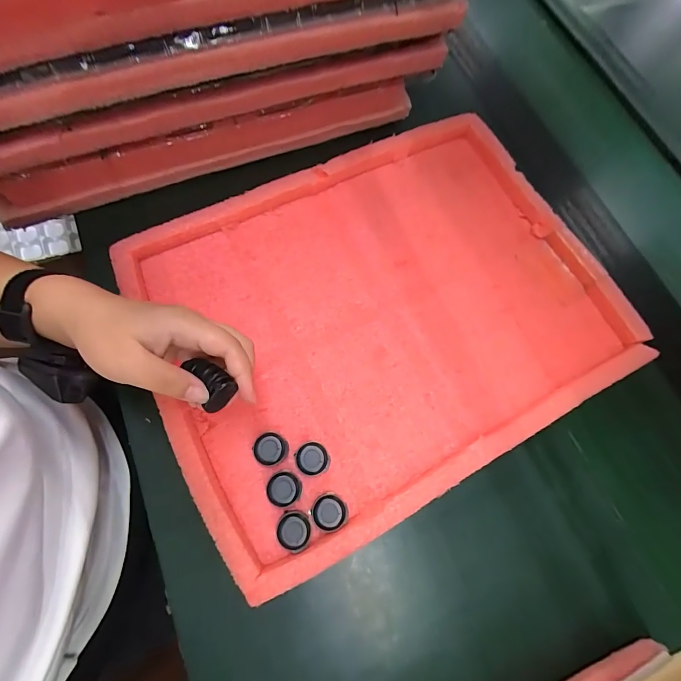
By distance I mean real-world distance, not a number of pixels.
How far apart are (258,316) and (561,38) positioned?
742 millimetres

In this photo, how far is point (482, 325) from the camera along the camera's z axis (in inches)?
14.89

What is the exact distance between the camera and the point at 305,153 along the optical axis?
1.489ft

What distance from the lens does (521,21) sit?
0.577 m

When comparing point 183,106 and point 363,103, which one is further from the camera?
point 363,103

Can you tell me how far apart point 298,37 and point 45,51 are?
20.5 centimetres

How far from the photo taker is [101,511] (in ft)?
1.143

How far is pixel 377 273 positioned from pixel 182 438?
0.832ft

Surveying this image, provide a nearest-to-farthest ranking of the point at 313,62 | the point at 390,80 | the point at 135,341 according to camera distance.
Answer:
the point at 135,341
the point at 313,62
the point at 390,80

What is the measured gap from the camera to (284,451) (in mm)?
324

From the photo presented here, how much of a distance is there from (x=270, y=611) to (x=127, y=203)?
17.94 inches

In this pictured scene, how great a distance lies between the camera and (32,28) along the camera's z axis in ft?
0.844

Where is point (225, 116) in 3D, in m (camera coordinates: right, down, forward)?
(-0.121, -0.234, 0.371)

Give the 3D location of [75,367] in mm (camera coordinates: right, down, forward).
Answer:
(-219, 23, 293)

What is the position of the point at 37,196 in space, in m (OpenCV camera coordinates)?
(-0.318, -0.151, 0.371)

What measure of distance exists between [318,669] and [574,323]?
0.414m

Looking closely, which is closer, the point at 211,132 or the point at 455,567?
the point at 455,567

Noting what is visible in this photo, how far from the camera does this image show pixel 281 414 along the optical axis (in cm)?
33.9

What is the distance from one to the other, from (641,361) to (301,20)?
1.512 feet

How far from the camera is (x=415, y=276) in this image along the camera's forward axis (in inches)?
15.37

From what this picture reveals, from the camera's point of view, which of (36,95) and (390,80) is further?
(390,80)

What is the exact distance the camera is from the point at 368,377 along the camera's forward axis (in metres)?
0.355

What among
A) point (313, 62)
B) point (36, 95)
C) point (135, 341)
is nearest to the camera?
point (135, 341)
